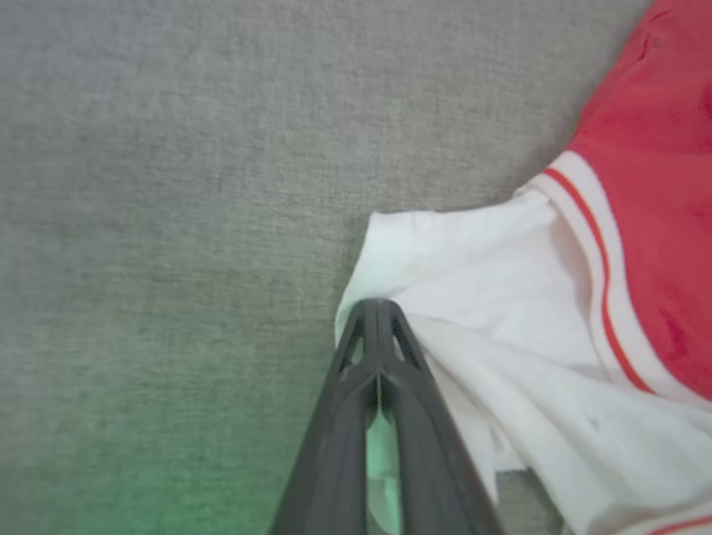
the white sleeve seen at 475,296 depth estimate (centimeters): 10.5
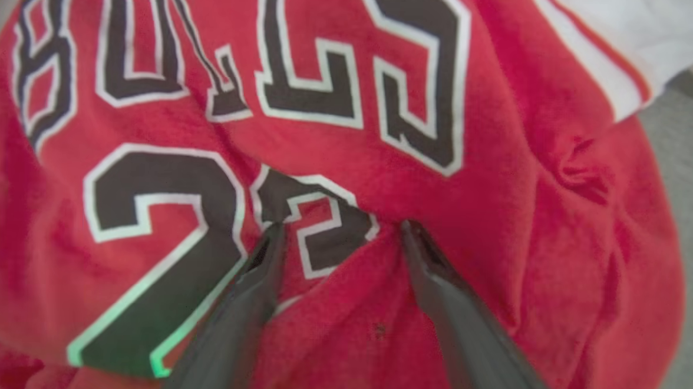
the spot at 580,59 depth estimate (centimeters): 7.8
